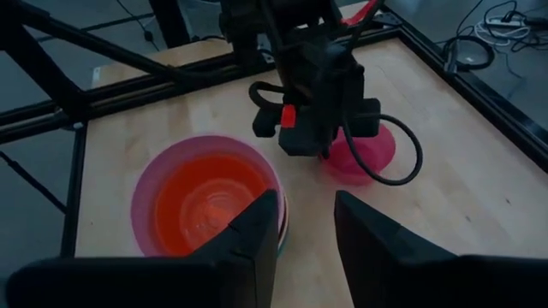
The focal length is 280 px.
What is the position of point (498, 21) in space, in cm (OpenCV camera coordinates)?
(156.1, -94.4, 194.4)

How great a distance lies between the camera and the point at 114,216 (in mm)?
437

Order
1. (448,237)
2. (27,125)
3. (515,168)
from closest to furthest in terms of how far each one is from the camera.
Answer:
(448,237) → (515,168) → (27,125)

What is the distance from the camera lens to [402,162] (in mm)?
462

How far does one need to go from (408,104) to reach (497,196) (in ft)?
0.71

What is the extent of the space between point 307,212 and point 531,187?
13.51 inches

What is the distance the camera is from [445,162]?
17.92 inches

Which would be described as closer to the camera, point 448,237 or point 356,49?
point 448,237

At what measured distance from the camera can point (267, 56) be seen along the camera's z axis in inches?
24.29

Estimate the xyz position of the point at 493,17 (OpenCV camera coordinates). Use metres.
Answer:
(1.555, -0.993, 1.982)

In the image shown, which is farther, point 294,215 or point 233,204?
point 294,215

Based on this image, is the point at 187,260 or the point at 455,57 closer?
the point at 187,260

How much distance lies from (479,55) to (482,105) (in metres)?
1.66

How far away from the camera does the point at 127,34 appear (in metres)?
2.10

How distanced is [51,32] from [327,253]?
1.773 feet

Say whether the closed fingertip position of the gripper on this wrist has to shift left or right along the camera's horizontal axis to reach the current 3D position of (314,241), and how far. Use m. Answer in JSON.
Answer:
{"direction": "right", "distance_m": 0.042}

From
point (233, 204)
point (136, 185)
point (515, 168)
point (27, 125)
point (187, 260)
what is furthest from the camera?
point (27, 125)

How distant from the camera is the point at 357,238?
3.03 inches

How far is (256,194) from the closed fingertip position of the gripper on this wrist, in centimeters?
22.1

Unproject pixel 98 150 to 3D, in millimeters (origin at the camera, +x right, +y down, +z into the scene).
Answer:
(-338, -10, 521)

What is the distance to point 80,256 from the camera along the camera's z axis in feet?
1.34

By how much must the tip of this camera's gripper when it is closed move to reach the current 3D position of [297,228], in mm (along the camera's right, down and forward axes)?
(19, 87, 297)

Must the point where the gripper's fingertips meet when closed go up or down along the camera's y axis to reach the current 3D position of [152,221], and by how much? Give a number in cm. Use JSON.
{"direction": "down", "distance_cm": 4.9}

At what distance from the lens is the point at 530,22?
1.90 meters

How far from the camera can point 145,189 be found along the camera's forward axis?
11.18 inches

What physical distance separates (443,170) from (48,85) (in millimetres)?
695

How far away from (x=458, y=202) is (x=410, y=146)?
0.377ft
